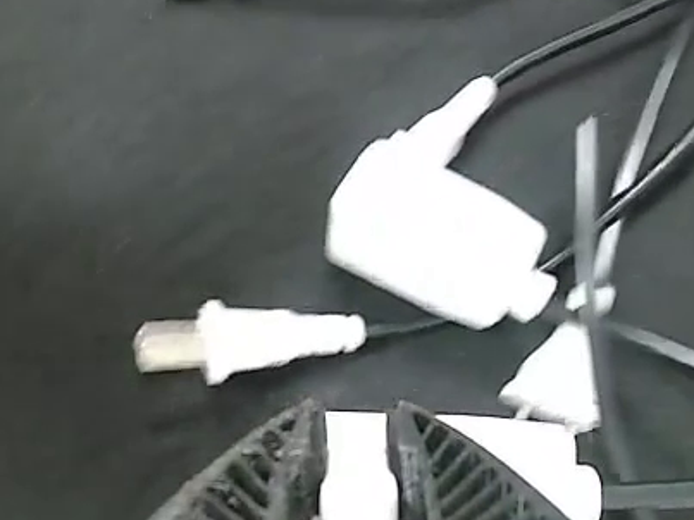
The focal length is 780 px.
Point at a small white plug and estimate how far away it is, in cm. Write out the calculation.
Pixel: (229, 340)
Edge pixels: (137, 360), (327, 315)
Size in pixels = sqrt((327 - 137)^2 + (360 - 315)^2) = 195 px
Real size ≈ 4.8 cm
Distance = focal length * real size / size in pixels = 780 * 4.8 / 195 = 19.2 cm
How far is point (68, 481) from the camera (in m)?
0.19
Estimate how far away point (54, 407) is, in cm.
19.1
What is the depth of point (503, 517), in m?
0.10
